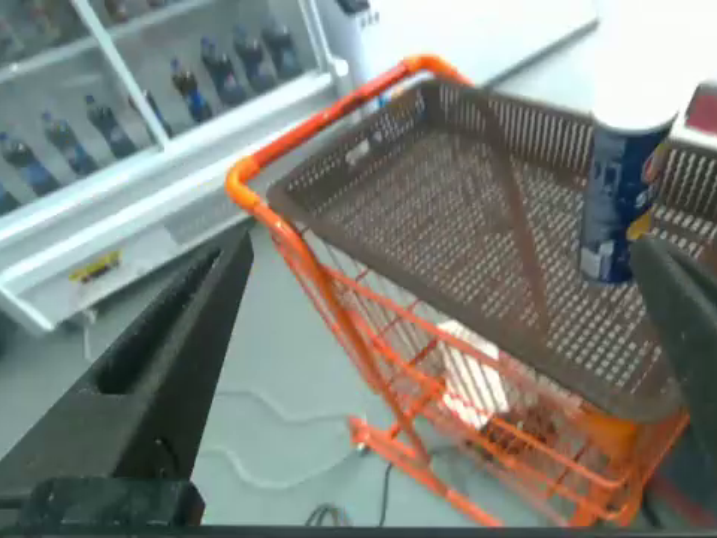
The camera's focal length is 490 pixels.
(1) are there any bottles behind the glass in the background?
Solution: yes, rows of dark bottles
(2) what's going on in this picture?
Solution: a gripper is over an orange shopping cart with a brown plastic basket on top and a blue can between its jaws, with a fridge of bottled drinks in the background.
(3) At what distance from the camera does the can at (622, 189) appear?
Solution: 0.4 m
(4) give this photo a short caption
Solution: gripper over an orange shopping cart
